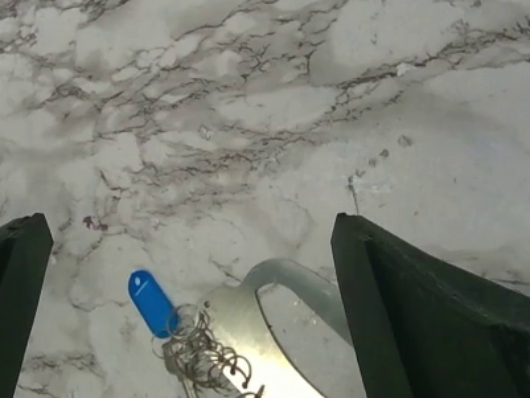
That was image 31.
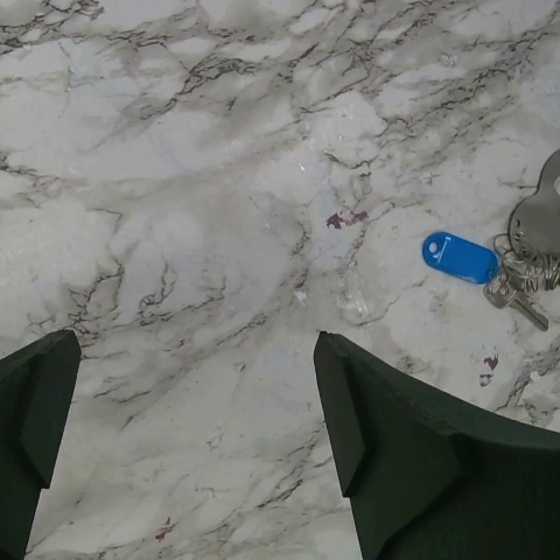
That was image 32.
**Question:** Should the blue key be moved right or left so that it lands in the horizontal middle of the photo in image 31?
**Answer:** right

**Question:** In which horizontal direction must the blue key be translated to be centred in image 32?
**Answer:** left

